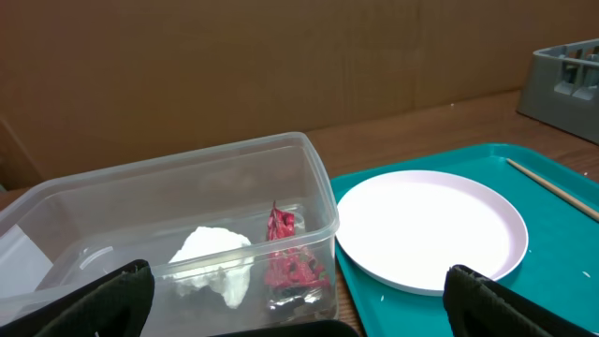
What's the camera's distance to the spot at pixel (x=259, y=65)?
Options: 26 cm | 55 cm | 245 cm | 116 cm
55 cm
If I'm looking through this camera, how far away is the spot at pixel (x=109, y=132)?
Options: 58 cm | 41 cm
58 cm
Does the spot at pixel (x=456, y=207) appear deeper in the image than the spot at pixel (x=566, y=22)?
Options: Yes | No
No
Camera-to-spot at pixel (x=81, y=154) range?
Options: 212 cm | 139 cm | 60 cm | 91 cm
60 cm
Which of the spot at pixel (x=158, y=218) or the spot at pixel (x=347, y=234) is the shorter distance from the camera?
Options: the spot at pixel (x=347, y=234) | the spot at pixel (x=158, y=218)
the spot at pixel (x=347, y=234)
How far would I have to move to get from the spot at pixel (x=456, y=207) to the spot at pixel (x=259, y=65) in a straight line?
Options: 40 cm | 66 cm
40 cm
